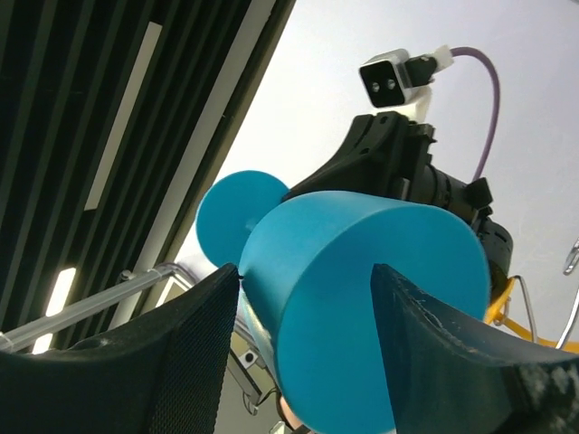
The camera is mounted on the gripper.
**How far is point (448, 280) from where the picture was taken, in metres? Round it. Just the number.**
0.14

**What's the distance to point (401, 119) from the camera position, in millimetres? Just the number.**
314

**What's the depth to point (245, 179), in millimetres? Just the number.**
265

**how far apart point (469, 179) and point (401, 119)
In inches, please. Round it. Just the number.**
22

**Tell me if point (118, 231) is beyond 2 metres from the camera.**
yes

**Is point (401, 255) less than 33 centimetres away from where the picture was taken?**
yes

